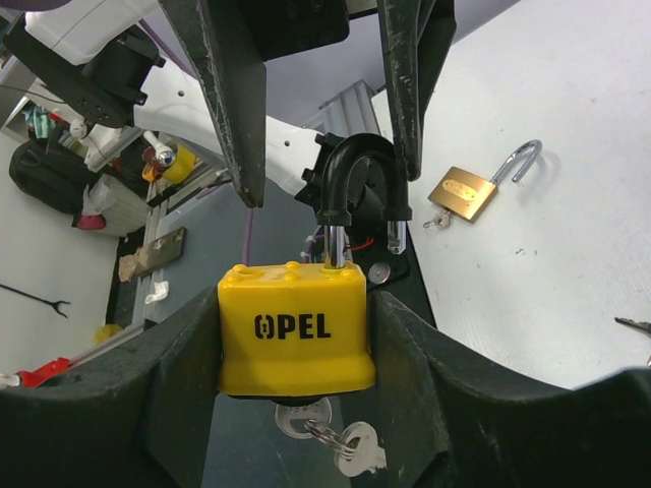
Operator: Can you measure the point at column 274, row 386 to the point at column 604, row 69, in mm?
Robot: ~557 mm
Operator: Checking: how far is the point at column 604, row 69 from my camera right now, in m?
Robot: Its depth is about 0.507 m.
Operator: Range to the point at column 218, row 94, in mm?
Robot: Somewhere near 132 mm.
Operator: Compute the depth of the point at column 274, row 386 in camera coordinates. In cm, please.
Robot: 12.7 cm, roughly.
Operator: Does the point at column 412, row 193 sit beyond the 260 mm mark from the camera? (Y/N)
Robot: Y
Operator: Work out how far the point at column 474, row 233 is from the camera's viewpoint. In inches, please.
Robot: I'd say 20.3 in.
